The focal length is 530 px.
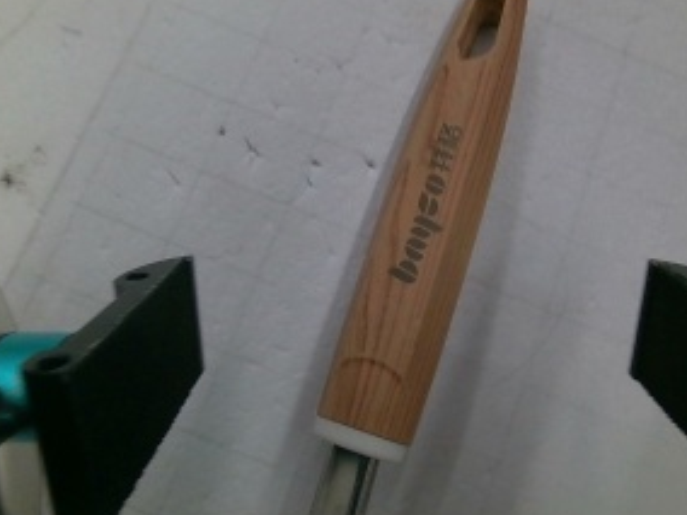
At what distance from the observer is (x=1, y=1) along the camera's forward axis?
0.139 meters

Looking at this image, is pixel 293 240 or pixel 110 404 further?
pixel 293 240

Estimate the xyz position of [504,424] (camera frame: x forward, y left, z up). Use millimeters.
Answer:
(128, -40, -41)

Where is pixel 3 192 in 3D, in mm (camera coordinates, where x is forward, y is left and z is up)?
(131, 83, 16)

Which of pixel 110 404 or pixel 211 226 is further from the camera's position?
pixel 211 226

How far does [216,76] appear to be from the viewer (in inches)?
5.48

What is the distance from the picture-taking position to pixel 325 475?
4.26 inches

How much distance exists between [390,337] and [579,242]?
0.211ft

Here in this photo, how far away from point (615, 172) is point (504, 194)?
0.033 meters

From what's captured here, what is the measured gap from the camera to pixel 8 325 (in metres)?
0.123

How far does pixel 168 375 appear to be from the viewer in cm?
8.7

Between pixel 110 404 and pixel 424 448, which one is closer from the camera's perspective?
pixel 110 404

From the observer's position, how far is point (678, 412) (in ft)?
0.274

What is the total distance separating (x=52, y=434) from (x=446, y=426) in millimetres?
90

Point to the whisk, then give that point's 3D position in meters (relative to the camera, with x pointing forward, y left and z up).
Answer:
(429, 226), at (0.114, -0.019, 0.007)

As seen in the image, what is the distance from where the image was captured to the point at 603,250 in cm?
13.7

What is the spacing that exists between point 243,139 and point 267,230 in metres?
0.025

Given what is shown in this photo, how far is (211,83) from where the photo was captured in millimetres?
139
